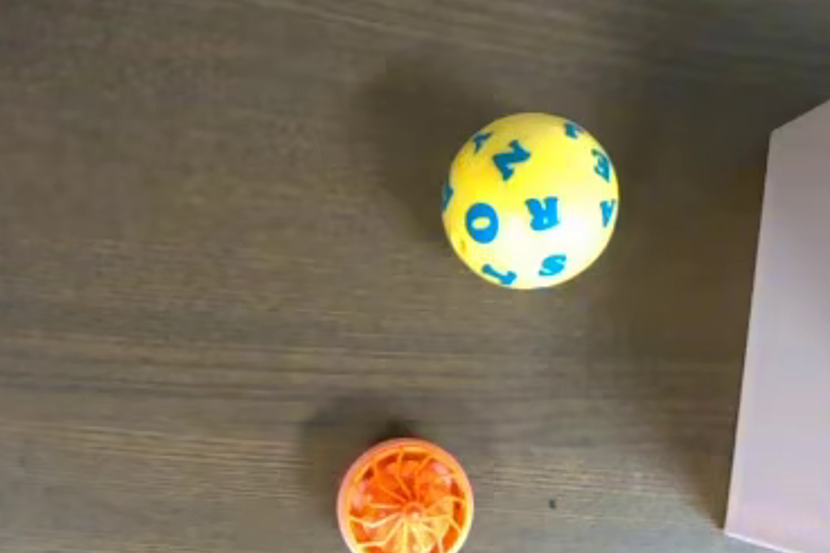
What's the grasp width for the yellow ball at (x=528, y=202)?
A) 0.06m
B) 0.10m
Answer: A) 0.06m
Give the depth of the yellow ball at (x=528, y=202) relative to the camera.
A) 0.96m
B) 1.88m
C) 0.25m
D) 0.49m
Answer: C) 0.25m
